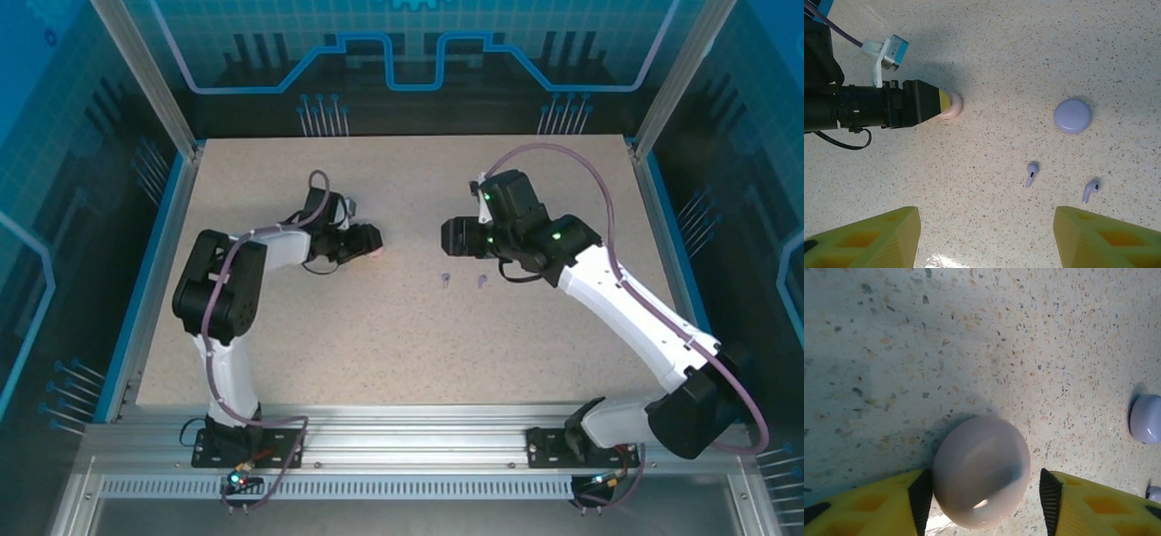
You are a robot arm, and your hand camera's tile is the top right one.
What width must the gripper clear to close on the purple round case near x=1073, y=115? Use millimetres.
about 50 mm
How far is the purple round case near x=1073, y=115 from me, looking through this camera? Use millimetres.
about 294 mm
